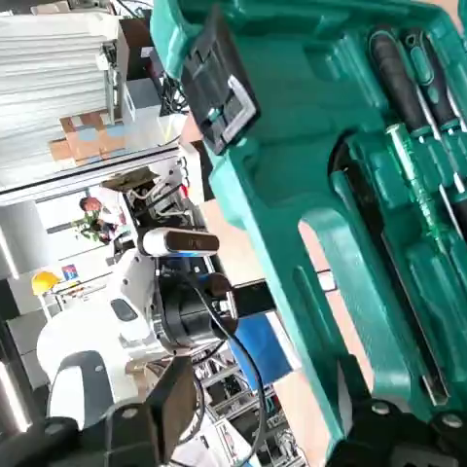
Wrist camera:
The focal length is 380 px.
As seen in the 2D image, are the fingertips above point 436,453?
Yes.
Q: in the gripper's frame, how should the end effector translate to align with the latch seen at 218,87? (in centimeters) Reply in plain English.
To aim the arm at the latch seen at 218,87, jog it 2.0 cm to the left and 11.5 cm up.
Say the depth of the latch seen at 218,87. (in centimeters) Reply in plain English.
Looking through the camera, the latch seen at 218,87 is about 15.5 cm away.
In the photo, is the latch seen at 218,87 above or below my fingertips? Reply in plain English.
In the photo, the latch seen at 218,87 is above the fingertips.
